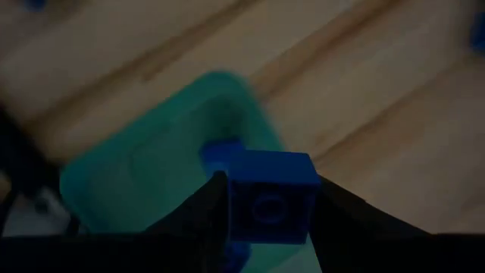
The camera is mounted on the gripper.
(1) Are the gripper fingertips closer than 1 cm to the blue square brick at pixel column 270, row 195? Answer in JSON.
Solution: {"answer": false}
